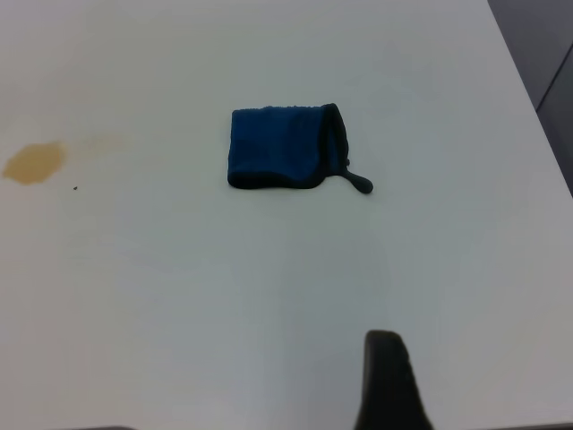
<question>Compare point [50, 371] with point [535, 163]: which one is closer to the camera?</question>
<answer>That's point [50, 371].</answer>
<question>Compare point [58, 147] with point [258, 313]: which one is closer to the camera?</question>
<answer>That's point [258, 313].</answer>
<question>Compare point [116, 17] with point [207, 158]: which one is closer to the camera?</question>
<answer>That's point [207, 158].</answer>
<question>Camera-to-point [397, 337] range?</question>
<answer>It's roughly 473 millimetres from the lens.</answer>
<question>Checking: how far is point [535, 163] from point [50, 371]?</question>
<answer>Roughly 511 millimetres in a straight line.</answer>
